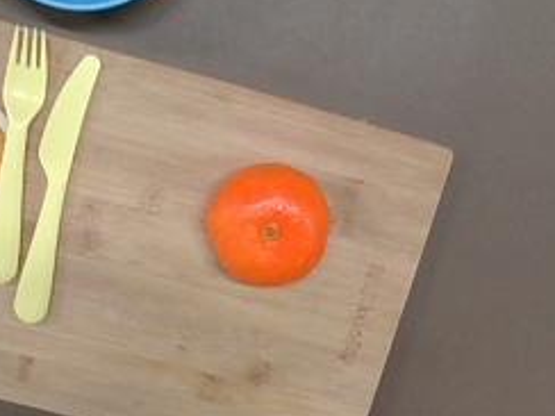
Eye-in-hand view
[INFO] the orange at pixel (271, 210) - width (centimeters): 7.1
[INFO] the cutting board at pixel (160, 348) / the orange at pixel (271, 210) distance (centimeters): 13.5
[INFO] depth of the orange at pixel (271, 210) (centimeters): 50.7
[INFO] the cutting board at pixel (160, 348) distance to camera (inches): 23.2
